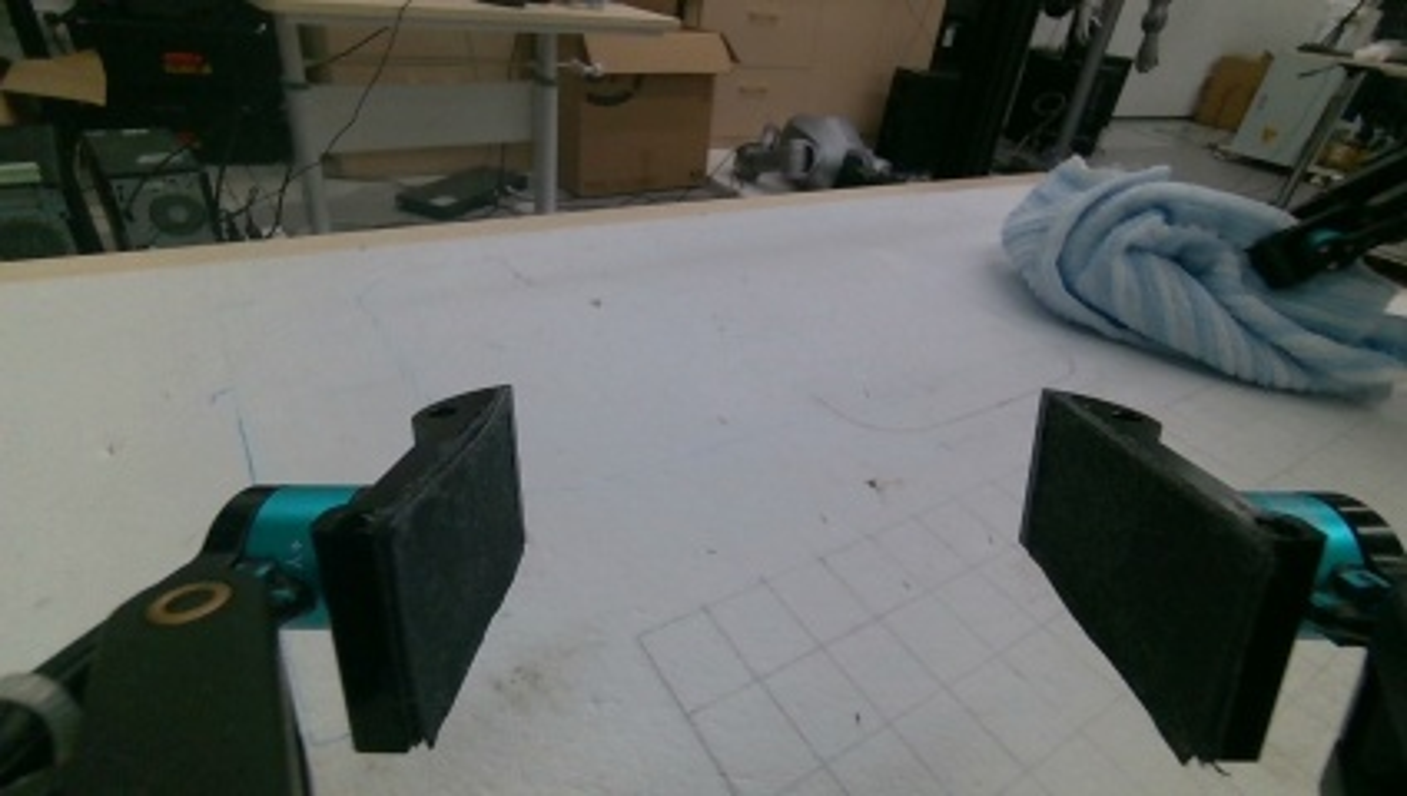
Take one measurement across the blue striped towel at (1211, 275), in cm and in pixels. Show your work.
True size ≈ 8.1 cm
Edges: (1184, 353), (1240, 197)
Apparent size = sqrt((1240 - 1184)^2 + (353 - 197)^2) = 166 px
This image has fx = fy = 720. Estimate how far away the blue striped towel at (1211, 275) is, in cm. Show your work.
Depth = focal length * true size / apparent size = 720 * 8.1 / 166 = 35.1 cm
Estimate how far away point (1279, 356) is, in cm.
33.4
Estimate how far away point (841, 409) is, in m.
0.276
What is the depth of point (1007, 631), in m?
0.191
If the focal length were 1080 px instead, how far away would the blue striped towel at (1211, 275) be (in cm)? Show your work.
Depth = focal length * true size / apparent size = 1080 * 8.1 / 166 = 52.7 cm
